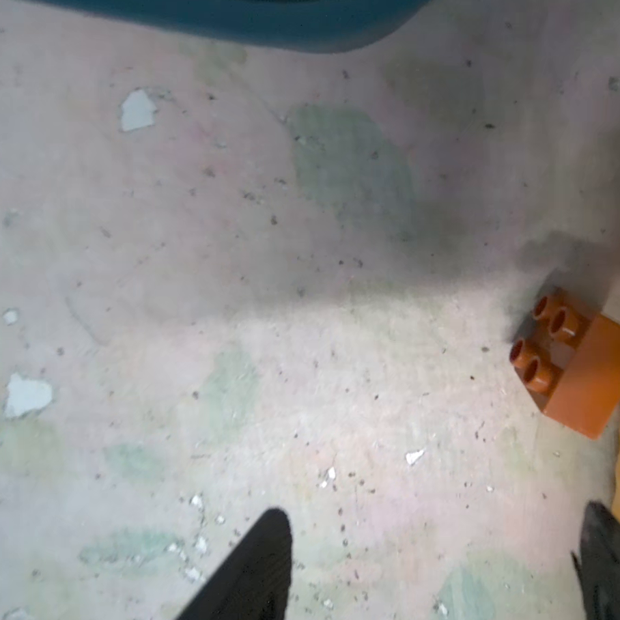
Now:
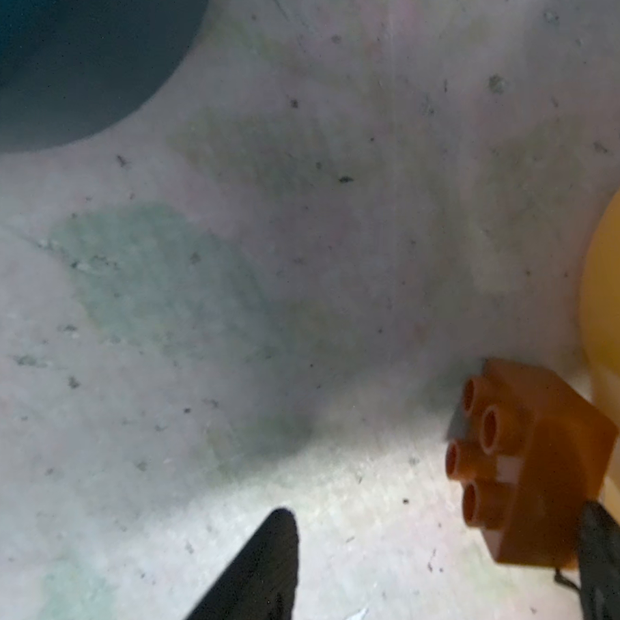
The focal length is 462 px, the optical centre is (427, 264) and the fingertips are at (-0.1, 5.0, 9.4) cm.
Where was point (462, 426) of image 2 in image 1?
[530, 328]
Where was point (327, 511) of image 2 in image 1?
[415, 367]
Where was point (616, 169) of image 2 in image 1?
out of view
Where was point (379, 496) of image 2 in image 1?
[454, 368]
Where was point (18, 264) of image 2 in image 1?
[262, 128]
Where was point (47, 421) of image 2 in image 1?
[250, 242]
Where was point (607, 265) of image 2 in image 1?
out of view
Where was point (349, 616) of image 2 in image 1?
[410, 453]
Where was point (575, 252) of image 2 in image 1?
out of view
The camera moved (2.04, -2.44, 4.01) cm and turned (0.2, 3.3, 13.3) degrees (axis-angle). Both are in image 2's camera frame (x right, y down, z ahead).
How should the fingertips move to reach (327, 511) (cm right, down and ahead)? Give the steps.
Same point in image 1: (415, 367)
Lens distortion: small
With the camera's turn undone = (415, 367) rotated by (-0.2, -3.3, -13.3) degrees = (413, 372)
Shift in y = 372 - 511 = -139 px
Pixels from centre = 372 - 264 = 108 px
Depth = (focal length * move down - pixels from centre * move ahead) / shift = (462 * (-2.44) - 108 * 4.01) / (-139) = (-1127.28 - 433.08) / (-139) = -1560.36 / (-139) = 11.2 cm
Right of the camera ≈ -2.5 cm
Down from the camera ≈ 5.6 cm
From the fingertips = (right, down, depth) - fingertips = (-2.5, 5.6, 11.2) - (-0.1, 5.0, 9.4) = (-2.4, 0.6, 1.8) cm
Would closing now pinch that exact spot? maybe
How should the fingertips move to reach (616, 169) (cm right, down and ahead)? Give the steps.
Same point in image 1: out of view, so can't triangulate
Depth ≈ 11.9 cm
Right of the camera ≈ 4.9 cm
Down from the camera ≈ -2.3 cm
From the fingertips = (right, down, depth) - fingertips = (4.9, -2.3, 11.9) - (-0.1, 5.0, 9.4) = (5.0, -7.3, 2.5) cm
Would closing now pinch that exact spot? no
